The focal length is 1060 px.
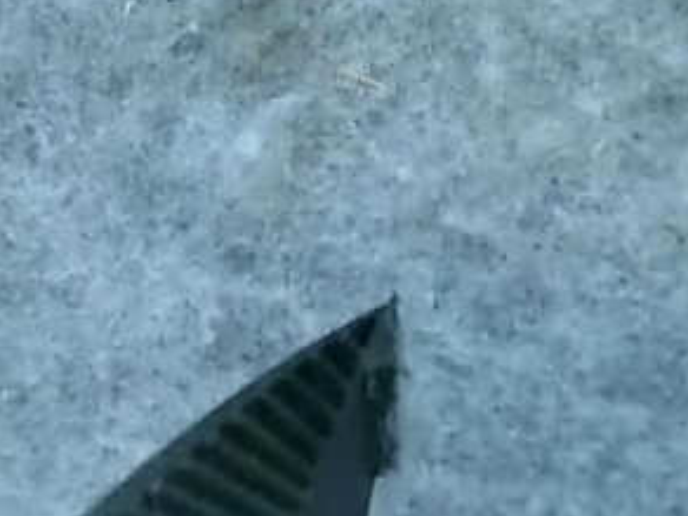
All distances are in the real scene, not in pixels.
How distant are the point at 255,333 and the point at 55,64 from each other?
0.050 m

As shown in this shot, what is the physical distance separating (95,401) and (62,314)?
0.53 inches

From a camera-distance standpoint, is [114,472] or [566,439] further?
[114,472]

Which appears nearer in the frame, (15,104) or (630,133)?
(630,133)

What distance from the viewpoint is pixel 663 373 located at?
126 mm

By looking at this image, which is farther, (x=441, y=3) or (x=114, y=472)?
(x=114, y=472)

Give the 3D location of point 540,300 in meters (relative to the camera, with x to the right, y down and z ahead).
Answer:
(0.024, 0.005, 0.131)

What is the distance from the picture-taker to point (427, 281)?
0.448 feet

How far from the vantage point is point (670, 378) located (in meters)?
0.126

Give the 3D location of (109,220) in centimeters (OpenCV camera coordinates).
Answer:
(-3.3, -0.5, 15.4)

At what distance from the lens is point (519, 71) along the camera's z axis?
5.15 inches

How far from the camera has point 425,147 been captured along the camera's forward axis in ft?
0.446

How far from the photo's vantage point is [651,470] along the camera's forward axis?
0.416 ft

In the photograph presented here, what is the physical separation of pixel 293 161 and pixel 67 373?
46 millimetres

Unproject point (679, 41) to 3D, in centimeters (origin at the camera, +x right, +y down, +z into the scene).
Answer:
(4.0, -2.6, 12.3)

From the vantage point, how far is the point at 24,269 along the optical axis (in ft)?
0.526

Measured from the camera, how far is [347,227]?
0.140 meters

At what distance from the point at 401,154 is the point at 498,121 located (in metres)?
0.013

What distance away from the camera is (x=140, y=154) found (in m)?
0.152

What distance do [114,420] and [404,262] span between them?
4.9cm
